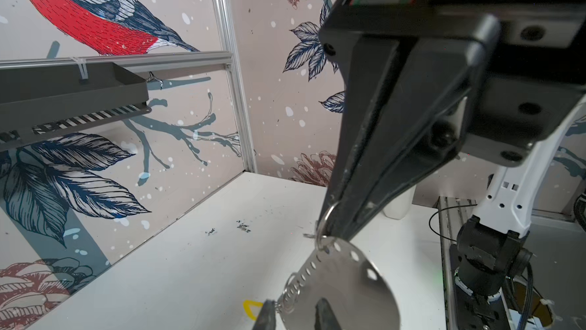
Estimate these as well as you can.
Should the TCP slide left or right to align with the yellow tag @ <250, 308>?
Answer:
left
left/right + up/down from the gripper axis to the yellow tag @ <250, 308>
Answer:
7.9 centimeters to the left, 31.2 centimeters down
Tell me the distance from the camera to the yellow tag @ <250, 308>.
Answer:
approx. 43.1 centimeters
